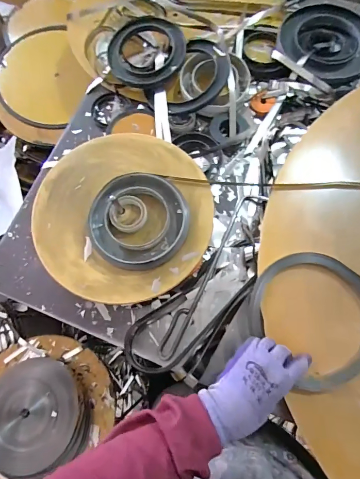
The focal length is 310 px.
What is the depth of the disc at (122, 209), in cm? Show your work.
Opposite edges: (31, 215), (214, 215)
Actual size ≈ 29.3 cm
Size in pixels = 214 − 31 = 183 px
Depth = focal length × actual size ÷ size in pixels = 310 × 29.3 ÷ 183 = 49.6 cm
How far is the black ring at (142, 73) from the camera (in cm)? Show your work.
Opposite edges: (107, 53), (185, 53)
Actual size ≈ 15.7 cm
Size in pixels = 185 − 107 = 78 px
Depth = focal length × actual size ÷ size in pixels = 310 × 15.7 ÷ 78 = 62.4 cm
